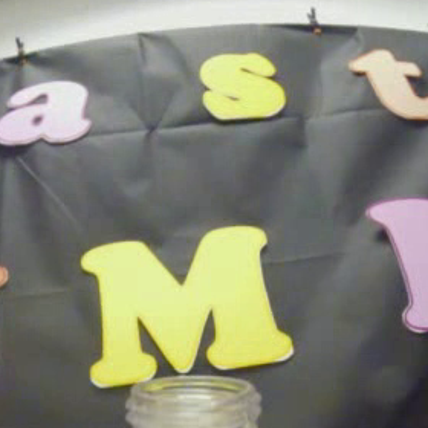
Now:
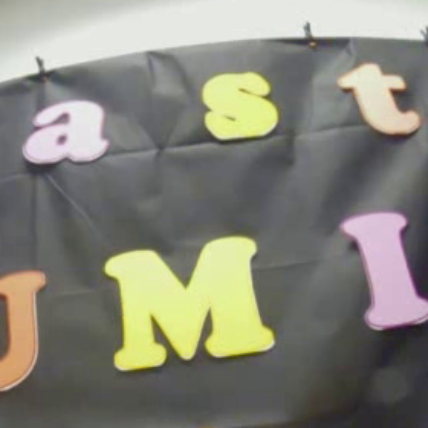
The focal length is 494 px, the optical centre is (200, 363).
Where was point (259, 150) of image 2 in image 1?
[265, 132]
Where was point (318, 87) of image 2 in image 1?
[328, 72]
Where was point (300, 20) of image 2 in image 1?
[304, 8]
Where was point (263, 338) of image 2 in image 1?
[279, 345]
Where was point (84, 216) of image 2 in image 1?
[59, 203]
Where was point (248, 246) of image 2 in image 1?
[256, 237]
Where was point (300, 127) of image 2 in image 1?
[310, 110]
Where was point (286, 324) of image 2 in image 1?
[307, 328]
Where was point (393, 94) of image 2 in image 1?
[409, 80]
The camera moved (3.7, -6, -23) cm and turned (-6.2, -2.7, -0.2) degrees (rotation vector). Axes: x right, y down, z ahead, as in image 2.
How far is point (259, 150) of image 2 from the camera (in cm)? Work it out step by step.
Same point in image 1: (265, 132)
Lens distortion: too large to triangulate
Depth by eye ≈ 106.4 cm
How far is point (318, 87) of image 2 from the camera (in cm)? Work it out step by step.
Same point in image 1: (328, 72)
Lens distortion: too large to triangulate
Depth by eye ≈ 107.2 cm
